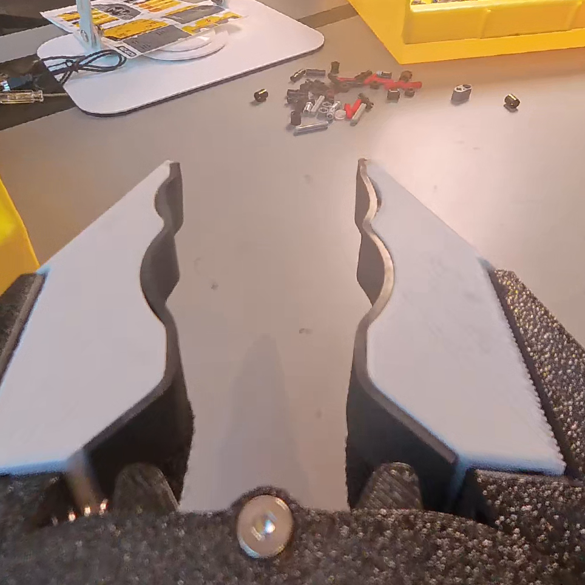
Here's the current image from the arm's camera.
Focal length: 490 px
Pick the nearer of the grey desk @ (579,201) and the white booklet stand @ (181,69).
grey desk
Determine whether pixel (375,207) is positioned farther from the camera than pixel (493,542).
yes
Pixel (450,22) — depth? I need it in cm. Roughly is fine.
34
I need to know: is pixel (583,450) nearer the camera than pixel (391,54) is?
yes
